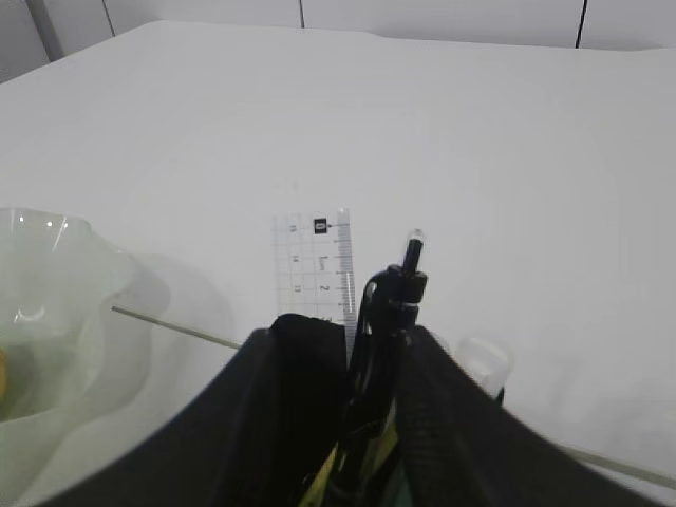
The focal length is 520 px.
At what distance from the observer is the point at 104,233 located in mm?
406

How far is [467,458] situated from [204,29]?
943 millimetres

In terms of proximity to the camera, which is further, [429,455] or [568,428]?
[568,428]

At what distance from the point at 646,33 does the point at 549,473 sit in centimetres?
76.0

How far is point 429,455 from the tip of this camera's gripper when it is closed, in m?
0.04

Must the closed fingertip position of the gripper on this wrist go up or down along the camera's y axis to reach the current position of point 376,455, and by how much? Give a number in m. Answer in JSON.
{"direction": "down", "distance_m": 0.039}

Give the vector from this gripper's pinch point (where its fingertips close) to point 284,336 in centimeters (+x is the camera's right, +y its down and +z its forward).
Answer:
(-1.7, 0.8, 4.7)

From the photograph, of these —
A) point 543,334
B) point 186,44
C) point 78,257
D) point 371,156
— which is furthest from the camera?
point 186,44

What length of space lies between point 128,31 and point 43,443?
95.5 cm

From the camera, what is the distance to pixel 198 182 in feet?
1.51

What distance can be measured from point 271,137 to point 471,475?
486 mm

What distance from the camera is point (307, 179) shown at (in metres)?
0.45

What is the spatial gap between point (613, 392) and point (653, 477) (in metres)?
0.04

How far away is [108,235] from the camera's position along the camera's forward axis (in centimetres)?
40.4

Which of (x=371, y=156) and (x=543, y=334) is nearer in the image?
(x=543, y=334)

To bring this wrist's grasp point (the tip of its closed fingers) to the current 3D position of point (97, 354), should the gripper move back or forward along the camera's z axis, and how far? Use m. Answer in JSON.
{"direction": "forward", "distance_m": 0.122}

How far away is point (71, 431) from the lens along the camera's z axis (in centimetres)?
26.0

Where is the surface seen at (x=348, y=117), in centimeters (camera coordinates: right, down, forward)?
(0.9, -12.4, 55.5)

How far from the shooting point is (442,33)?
30.38 inches

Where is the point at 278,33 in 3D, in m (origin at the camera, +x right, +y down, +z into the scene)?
(-0.099, -0.322, 0.837)

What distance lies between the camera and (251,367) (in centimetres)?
9.7

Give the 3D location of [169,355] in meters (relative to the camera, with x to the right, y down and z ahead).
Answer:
(-0.097, 0.069, 0.297)

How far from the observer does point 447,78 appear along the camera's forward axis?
0.62m

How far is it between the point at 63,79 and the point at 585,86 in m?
0.68

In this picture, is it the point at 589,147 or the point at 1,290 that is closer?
the point at 1,290

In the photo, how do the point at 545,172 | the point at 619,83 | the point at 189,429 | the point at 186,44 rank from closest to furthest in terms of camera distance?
the point at 189,429 < the point at 545,172 < the point at 619,83 < the point at 186,44

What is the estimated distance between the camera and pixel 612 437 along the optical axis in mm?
231
